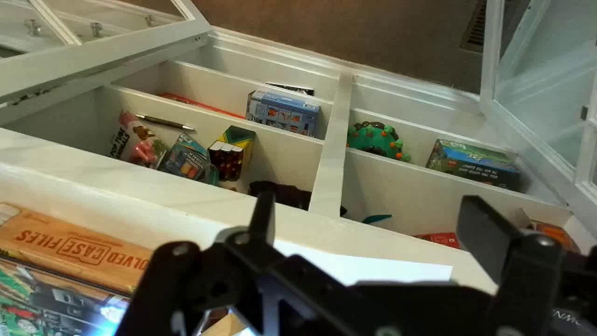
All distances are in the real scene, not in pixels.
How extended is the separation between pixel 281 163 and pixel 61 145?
0.429 m

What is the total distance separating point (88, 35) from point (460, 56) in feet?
3.886

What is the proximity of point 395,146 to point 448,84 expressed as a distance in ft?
1.730

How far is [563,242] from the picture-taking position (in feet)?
2.292

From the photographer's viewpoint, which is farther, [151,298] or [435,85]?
[435,85]

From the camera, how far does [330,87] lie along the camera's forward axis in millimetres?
1259

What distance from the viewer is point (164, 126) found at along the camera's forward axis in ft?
2.551

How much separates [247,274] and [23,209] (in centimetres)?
44.5

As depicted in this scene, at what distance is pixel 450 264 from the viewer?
0.402 meters

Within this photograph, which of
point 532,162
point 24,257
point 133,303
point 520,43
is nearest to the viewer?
point 133,303

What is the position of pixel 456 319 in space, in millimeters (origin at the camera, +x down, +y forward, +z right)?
(36, 83, 38)

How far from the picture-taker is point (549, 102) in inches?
34.03

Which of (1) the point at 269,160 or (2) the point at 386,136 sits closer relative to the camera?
(1) the point at 269,160

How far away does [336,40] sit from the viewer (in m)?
1.311

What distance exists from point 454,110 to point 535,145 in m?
0.414

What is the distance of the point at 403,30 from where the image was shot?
1.255 metres

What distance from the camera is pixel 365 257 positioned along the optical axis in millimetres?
377

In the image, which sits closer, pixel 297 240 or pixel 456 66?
pixel 297 240

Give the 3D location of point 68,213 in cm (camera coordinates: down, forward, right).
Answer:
(5.3, 41.0, -27.8)

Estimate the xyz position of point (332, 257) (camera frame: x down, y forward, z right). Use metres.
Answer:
(0.097, 0.376, 0.034)

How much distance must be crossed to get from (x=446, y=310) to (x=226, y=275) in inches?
2.61

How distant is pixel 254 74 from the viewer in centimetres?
129.0

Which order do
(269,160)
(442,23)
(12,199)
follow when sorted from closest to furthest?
(12,199), (269,160), (442,23)
